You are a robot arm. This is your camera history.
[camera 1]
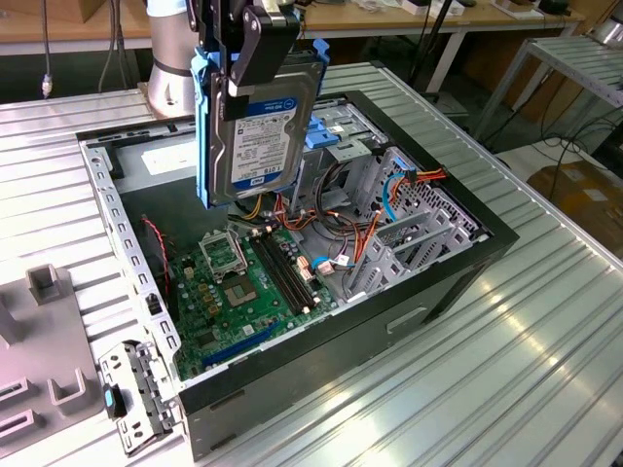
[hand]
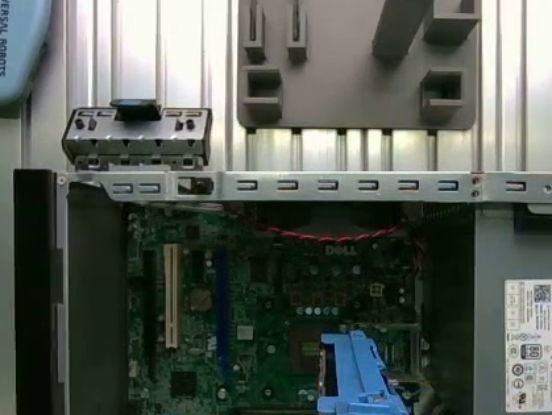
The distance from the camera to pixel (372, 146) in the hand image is 45.5 cm.
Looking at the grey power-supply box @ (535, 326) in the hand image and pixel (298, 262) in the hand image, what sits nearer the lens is the grey power-supply box @ (535, 326) in the hand image.
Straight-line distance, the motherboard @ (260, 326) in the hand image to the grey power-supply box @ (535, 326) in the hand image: 22.7 cm.
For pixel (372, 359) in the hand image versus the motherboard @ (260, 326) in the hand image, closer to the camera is pixel (372, 359) in the hand image.
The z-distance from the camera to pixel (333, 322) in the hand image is 43.3 cm.
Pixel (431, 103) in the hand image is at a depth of 41.3 cm.
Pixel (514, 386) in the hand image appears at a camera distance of 28.4 cm.
